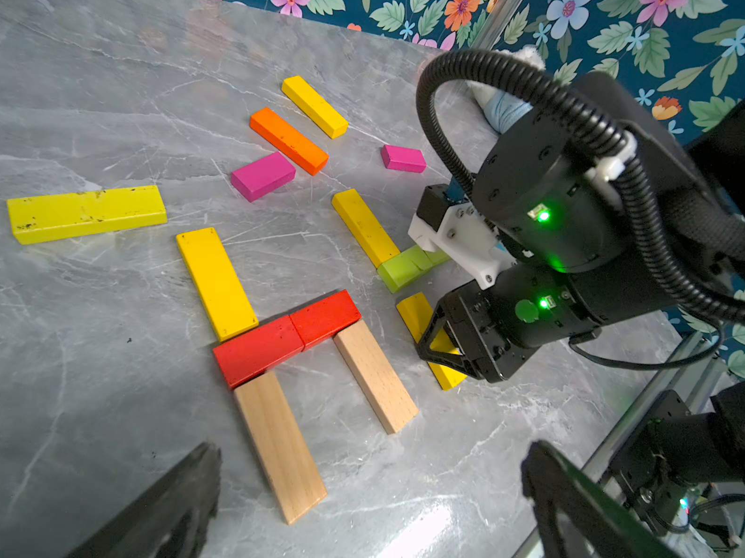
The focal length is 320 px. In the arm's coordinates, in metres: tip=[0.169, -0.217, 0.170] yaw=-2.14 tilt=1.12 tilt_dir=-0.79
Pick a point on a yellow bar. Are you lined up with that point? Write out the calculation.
Yellow bar: pixel (52, 216)
Where the gripper would land if it went straight down: (288, 485)
Error right in the picture ≈ -0.191 m
Error up in the picture ≈ 0.150 m
Picture right, in the arm's axes = (cos(yaw), sin(yaw)) = (cos(-2.14), sin(-2.14)) = (-0.539, -0.842)
Picture up, in the arm's axes = (-sin(yaw), cos(yaw)) = (0.842, -0.539)
Move = error right · picture right + error up · picture up = -0.191 · (-0.539, -0.842) + 0.150 · (0.842, -0.539) = (0.229, 0.080) m
New position = tip + move = (0.169, -0.217) + (0.229, 0.080) = (0.398, -0.137) m
Distance to move = √(0.229² + 0.080²) = 0.243 m
Lined up (within 0.02 m)? 0.243 ≥ 0.02, so no
